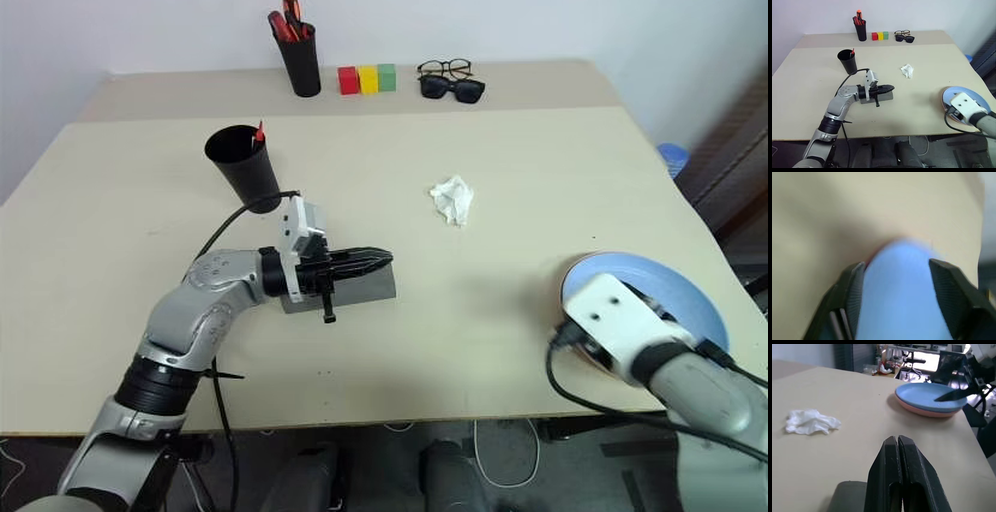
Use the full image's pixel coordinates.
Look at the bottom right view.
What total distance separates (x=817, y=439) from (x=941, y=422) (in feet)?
0.87

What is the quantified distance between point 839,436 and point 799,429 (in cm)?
7.4

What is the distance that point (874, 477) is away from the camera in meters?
0.06

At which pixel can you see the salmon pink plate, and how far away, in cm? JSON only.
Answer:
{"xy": [919, 410], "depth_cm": 32.5}

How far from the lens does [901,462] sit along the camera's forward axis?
6.9 cm

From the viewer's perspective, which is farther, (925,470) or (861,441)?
(861,441)

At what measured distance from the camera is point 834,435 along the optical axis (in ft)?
0.82

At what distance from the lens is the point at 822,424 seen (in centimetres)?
25.6

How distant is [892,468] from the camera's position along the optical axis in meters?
0.06

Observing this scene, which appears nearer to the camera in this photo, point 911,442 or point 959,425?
point 911,442

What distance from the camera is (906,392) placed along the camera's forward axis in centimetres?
43.6

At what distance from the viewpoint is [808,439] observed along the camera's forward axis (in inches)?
9.26

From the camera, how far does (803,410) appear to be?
0.906 ft

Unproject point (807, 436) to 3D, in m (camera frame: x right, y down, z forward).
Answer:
(-0.134, 0.014, 0.240)

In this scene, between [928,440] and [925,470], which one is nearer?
[925,470]

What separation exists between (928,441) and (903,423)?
6.9cm

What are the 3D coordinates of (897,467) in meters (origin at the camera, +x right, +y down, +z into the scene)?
(0.006, 0.018, 0.064)

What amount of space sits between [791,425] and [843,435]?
9.6 centimetres
